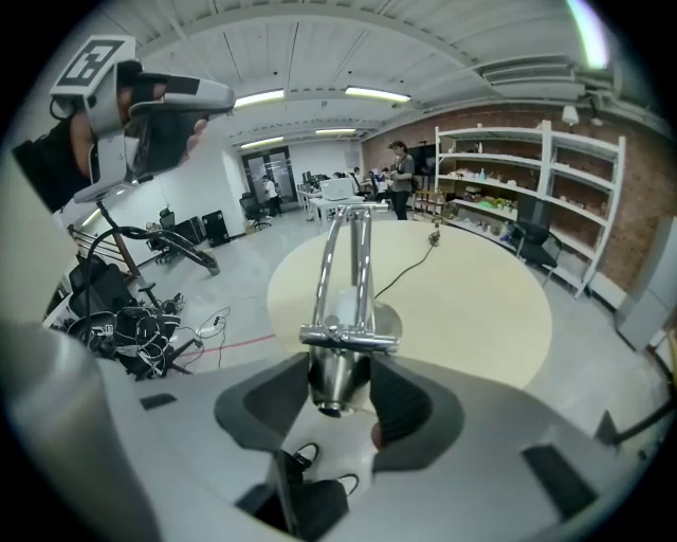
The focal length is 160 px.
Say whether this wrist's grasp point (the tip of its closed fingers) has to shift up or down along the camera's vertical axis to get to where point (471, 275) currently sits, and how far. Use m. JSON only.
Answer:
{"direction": "up", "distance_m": 0.046}

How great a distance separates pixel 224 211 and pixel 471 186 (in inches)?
219.30

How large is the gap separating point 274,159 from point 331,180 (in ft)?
14.68

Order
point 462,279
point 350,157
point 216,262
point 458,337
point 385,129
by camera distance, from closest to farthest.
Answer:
point 458,337 → point 462,279 → point 216,262 → point 385,129 → point 350,157

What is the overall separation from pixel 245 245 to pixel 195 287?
154.3cm

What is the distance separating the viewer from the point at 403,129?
11.150ft

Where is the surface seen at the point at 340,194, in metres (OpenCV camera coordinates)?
(0.007, -0.963, 1.817)

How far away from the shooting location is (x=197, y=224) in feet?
10.20

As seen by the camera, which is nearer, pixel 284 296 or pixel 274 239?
pixel 284 296

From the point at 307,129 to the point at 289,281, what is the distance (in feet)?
17.01

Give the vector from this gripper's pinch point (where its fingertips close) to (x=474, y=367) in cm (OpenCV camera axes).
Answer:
(24.6, 11.4, 10.1)

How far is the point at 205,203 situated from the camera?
10.361 feet

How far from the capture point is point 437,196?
2658 millimetres

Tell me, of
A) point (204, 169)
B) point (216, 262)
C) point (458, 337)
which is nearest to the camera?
point (458, 337)

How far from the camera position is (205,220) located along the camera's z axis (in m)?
3.23

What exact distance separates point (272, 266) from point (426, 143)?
421.3 centimetres

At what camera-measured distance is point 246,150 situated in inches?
161.88

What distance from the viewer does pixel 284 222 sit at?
4.43 meters

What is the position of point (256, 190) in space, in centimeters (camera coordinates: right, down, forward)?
(-289.6, -291.8, 483.1)

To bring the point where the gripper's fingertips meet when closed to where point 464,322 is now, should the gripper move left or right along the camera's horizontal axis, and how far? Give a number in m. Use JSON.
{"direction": "right", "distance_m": 0.285}

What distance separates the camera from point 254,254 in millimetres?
2738

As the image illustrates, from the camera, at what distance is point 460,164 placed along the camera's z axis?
2380mm

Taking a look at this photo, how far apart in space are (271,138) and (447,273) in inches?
211.96

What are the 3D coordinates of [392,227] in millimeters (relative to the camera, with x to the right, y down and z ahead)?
(293, -255, 831)

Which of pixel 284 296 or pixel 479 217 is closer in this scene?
pixel 284 296

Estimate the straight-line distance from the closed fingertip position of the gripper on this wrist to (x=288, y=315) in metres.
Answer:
0.32

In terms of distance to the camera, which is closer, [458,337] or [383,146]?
[458,337]
